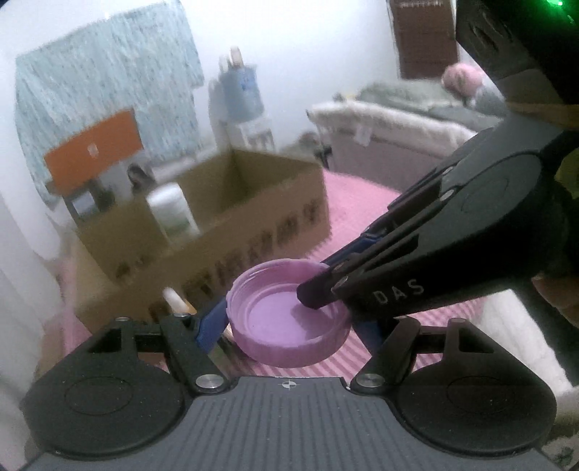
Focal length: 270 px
Would pixel (x=263, y=39) be farther from the viewpoint than pixel (x=373, y=57)? Yes or no? no
Which one is more in the foreground, pixel (x=141, y=62) or pixel (x=262, y=59)? Pixel (x=141, y=62) is closest.
Which is farther from the spot the photo was taken from, pixel (x=397, y=377) or pixel (x=194, y=113)? Pixel (x=194, y=113) is the farther one.
Pixel (x=437, y=54) — depth? Roughly is fine. The depth is 2.0 metres.
